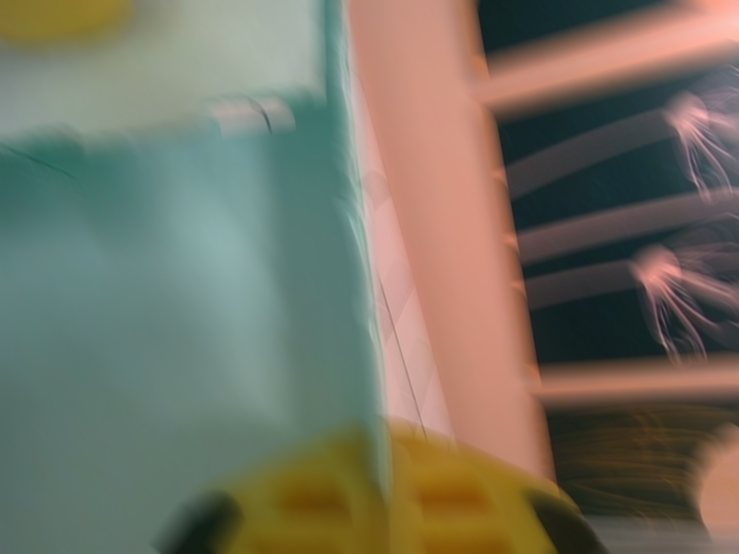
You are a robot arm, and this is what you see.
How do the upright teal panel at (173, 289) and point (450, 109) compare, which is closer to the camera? the upright teal panel at (173, 289)
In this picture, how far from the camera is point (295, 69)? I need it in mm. 65 mm
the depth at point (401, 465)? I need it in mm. 72 mm
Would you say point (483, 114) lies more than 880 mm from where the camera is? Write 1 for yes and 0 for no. 0
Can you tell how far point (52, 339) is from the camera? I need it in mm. 95 mm
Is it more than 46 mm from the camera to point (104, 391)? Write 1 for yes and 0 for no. 1
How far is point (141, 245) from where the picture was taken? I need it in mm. 103 mm
